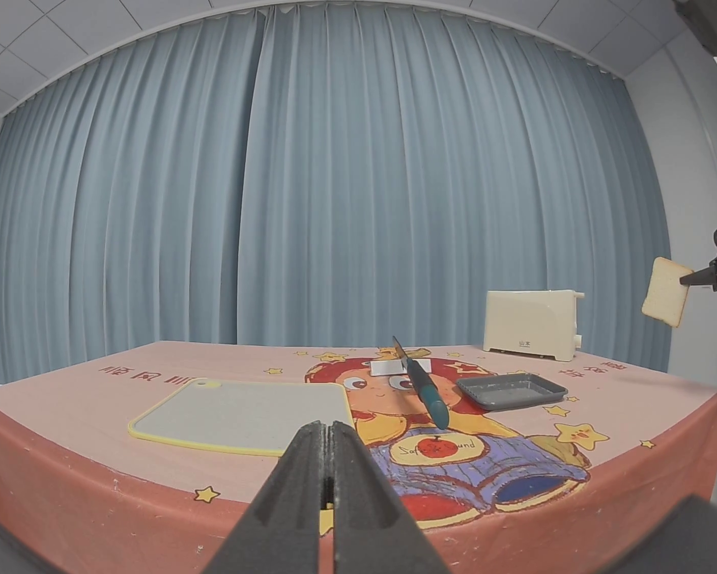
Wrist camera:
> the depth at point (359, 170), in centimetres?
Approximately 122.6cm.
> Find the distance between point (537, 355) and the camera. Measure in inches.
The camera is 22.6in from point (537, 355).
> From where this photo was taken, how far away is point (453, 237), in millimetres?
1240mm, roughly.
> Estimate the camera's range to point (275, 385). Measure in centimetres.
Depth: 39.0cm.
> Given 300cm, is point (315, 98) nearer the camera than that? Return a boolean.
true
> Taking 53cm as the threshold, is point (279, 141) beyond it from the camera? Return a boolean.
true
